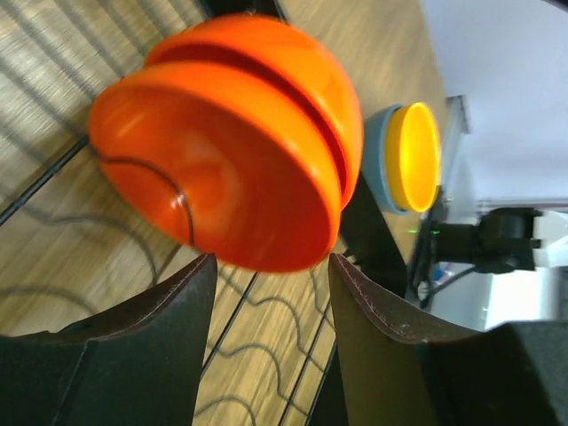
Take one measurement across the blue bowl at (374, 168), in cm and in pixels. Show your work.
Physical span ≈ 10.1 cm
Edge pixels: (380, 111), (385, 210)
Span in pixels = √((385 - 380)² + (210 - 111)²) = 99 px
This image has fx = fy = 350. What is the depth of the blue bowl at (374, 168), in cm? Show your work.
Distance = focal length × physical span / span in pixels = 350 × 10.1 / 99 = 35.7 cm
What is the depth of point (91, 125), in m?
0.14
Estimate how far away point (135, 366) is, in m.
0.07
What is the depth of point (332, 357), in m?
0.34
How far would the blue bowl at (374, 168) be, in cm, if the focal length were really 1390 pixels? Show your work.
Distance = focal length × physical span / span in pixels = 1390 × 10.1 / 99 = 141.8 cm
